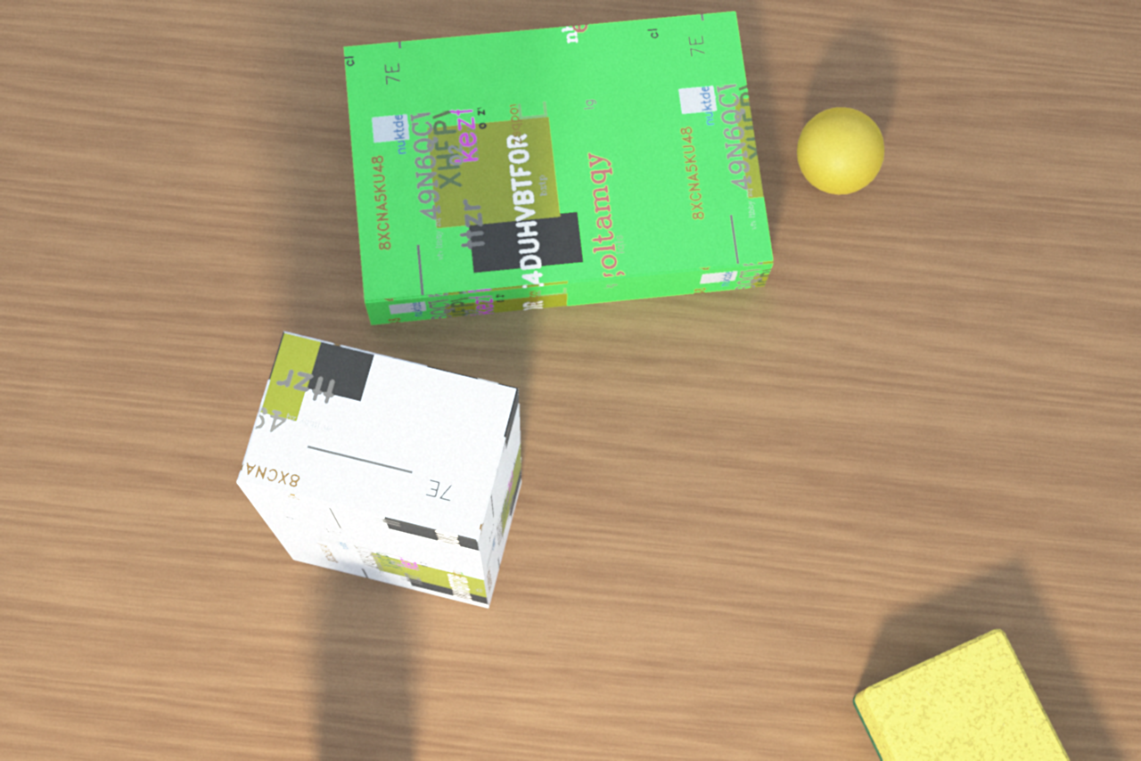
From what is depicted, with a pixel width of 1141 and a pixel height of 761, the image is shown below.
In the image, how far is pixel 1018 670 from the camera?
78.2 centimetres

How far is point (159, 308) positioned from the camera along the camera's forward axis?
85.8 cm

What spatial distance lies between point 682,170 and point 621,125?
0.123ft

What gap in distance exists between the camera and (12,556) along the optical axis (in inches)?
32.39

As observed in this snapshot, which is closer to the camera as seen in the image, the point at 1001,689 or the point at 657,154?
the point at 1001,689

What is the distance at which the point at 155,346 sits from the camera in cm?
85.3

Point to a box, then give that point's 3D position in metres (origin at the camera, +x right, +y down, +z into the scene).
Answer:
[386, 468], at (-0.070, 0.034, 0.669)

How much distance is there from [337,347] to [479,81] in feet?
0.740

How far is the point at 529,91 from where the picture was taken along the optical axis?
0.857m

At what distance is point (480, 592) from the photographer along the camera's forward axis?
0.779m

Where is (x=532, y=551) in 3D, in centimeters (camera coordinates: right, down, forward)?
(-1.8, 8.1, 82.8)

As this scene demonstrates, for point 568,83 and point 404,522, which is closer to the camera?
point 404,522

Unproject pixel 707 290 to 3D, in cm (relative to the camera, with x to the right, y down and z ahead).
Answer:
(6.7, -4.5, 86.3)

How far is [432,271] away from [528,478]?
0.109m

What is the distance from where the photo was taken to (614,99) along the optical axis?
857 mm

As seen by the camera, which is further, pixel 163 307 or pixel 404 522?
pixel 163 307

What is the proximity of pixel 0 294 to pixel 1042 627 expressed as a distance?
527 mm

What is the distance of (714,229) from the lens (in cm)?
83.9
